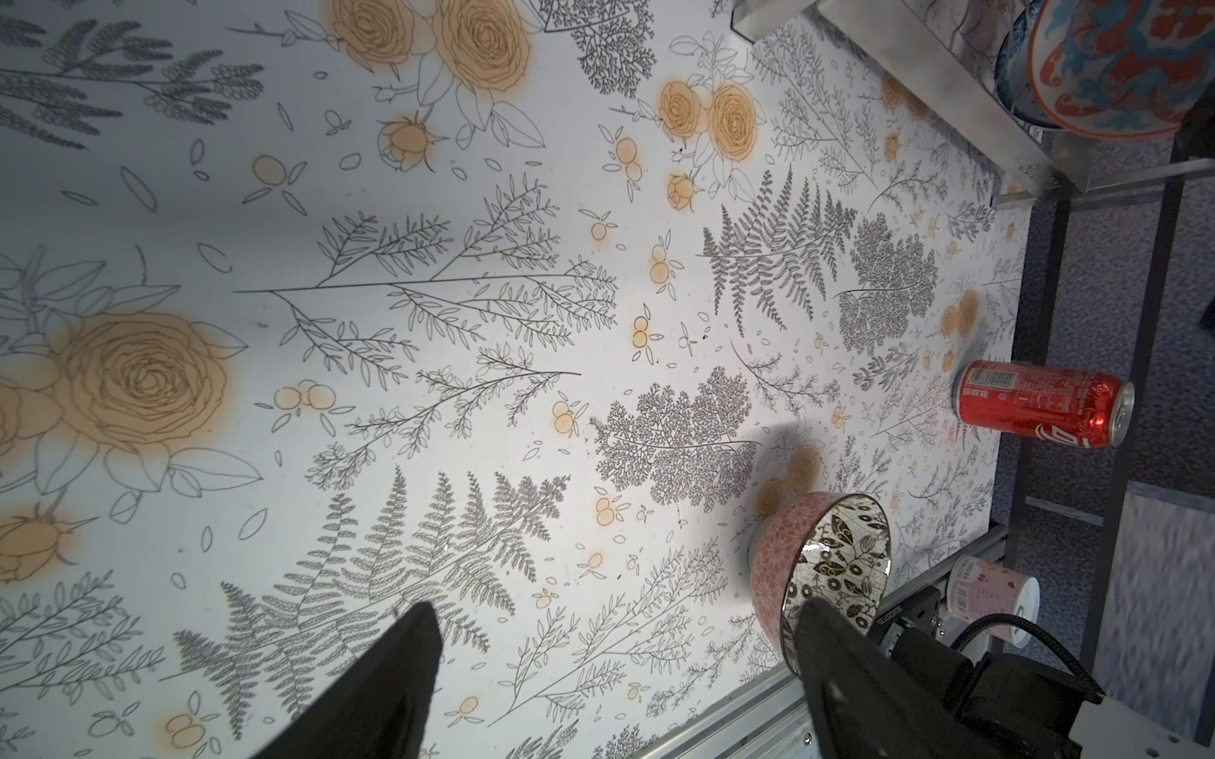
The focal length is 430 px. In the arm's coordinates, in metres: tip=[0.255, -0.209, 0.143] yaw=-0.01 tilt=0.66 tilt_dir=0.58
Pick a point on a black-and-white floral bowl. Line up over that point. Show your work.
Black-and-white floral bowl: pixel (836, 565)
Going straight down, the gripper lands at: (468, 464)
Offset right in the picture ≈ 0.261 m
Offset up in the picture ≈ -0.112 m
Picture right, in the arm's axes = (cos(yaw), sin(yaw)) = (cos(-0.01), sin(-0.01)) = (1.000, -0.010)
Picture up, in the arm's axes = (-sin(yaw), cos(yaw)) = (0.010, 1.000)
Move = offset right × picture right + offset up × picture up = 0.261 × (1.000, -0.010) + (-0.112) × (0.010, 1.000) = (0.260, -0.115) m
Goal = tip + move = (0.255, -0.209) + (0.260, -0.115) = (0.515, -0.324) m
Distance to move = √(0.260² + (-0.115)²) = 0.284 m
Lined up already (within 0.02 m)? 0.284 ≥ 0.02, so no
